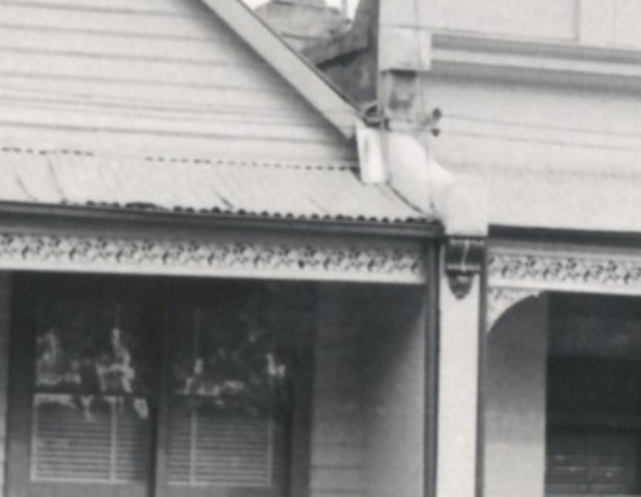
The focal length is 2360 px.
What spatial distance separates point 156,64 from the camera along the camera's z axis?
53.4 feet

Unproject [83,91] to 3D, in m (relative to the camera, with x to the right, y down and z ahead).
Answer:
(-1.60, -1.07, 16.10)

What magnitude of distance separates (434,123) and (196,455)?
9.39 ft

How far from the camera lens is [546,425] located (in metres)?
17.5

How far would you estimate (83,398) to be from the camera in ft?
53.4

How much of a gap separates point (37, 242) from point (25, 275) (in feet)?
4.59

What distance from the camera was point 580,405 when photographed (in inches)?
695

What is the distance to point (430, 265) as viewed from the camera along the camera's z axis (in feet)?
51.2

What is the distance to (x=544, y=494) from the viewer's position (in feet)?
57.0

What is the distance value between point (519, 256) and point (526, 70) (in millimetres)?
2006

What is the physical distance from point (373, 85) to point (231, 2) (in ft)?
4.74

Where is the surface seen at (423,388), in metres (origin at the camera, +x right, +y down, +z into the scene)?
(0.68, 0.93, 15.61)

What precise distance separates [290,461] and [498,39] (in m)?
3.39

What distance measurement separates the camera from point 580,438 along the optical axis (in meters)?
17.7

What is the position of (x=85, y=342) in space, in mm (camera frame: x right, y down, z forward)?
(-1613, 646, 16312)

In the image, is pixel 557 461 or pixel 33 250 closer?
pixel 33 250

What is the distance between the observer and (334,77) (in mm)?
18082

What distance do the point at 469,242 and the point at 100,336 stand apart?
2712mm

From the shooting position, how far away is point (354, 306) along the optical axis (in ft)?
55.7
